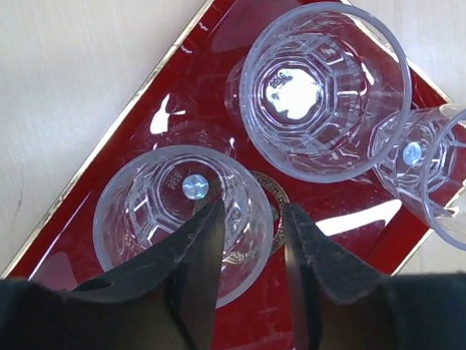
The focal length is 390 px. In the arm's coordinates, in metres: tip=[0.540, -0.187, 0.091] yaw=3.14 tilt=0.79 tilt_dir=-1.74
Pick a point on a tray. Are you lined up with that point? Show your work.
Tray: at (195, 61)
Where the gripper would land if it went straight down: (242, 190)
Gap right in the image ~ -0.020 m
Gap up in the image ~ 0.064 m
Image right, in the arm's axes = (cos(yaw), sin(yaw)) = (cos(3.14), sin(3.14)) = (-1.000, 0.002)
Image up, in the arm's axes = (-sin(yaw), cos(yaw)) = (-0.002, -1.000)
Move = gap right * image right + gap up * image up = -0.020 * (-1.000, 0.002) + 0.064 * (-0.002, -1.000) = (0.020, -0.064) m
New position = tip + move = (0.540, -0.187) + (0.020, -0.064) = (0.560, -0.251) m
Length of the move = sqrt(0.020**2 + (-0.064)**2) = 0.067 m
Lined up (within 0.02 m)? 0.067 >= 0.02, so no
